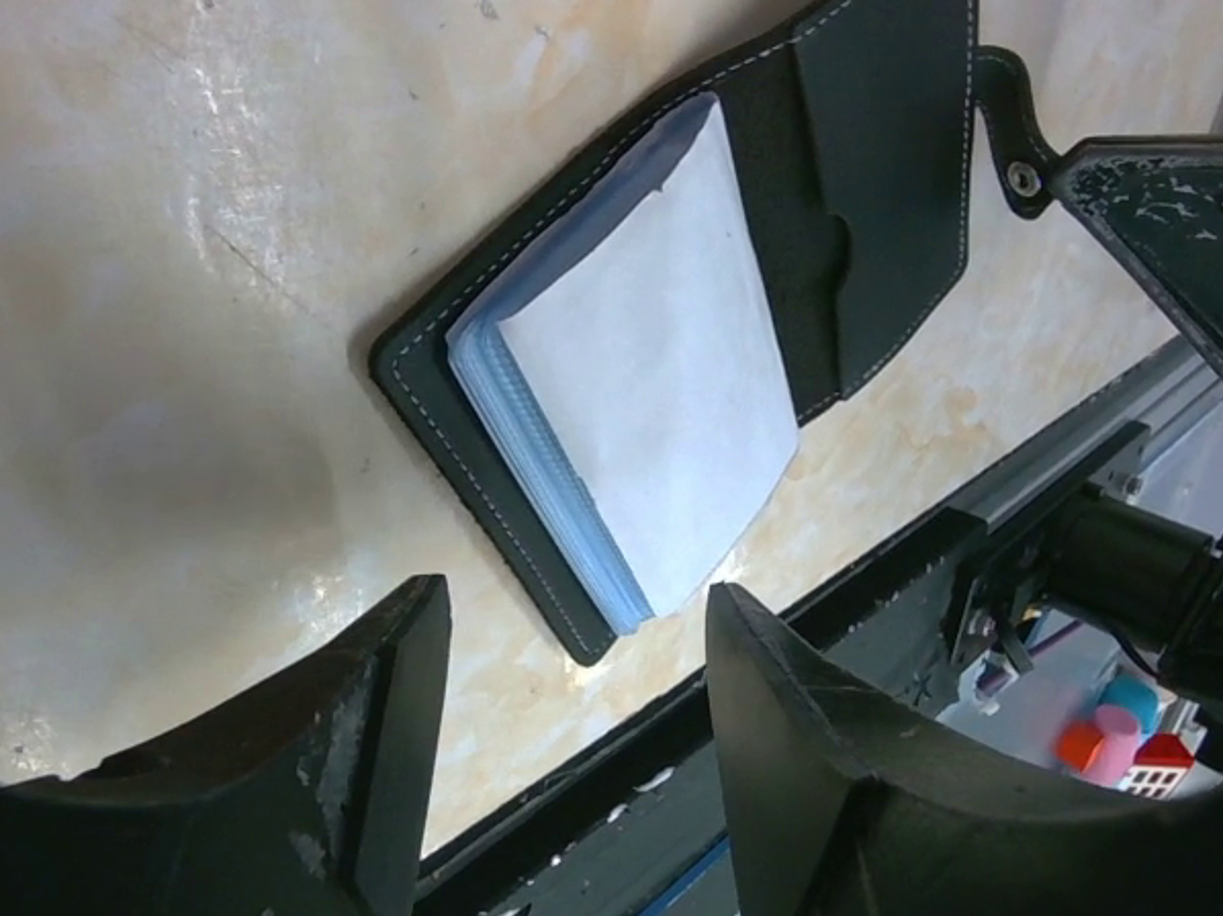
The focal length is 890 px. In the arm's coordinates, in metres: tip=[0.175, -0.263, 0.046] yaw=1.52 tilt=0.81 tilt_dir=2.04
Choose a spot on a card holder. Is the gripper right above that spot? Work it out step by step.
Card holder: at (841, 90)
Where the gripper would land: (451, 528)
Error right in the picture ~ 0.086 m
Error up in the picture ~ 0.074 m
Picture right, in the arm's axes = (cos(yaw), sin(yaw)) = (cos(1.52), sin(1.52)) = (0.051, 0.999)
Picture up, in the arm's axes = (-sin(yaw), cos(yaw)) = (-0.999, 0.051)
Move = error right * picture right + error up * picture up = 0.086 * (0.051, 0.999) + 0.074 * (-0.999, 0.051) = (-0.070, 0.090) m
Target = tip + move = (0.175, -0.263) + (-0.070, 0.090) = (0.105, -0.173) m
Distance to move = sqrt((-0.070)**2 + 0.090**2) = 0.114 m
Lined up (within 0.02 m)? 0.114 >= 0.02, so no
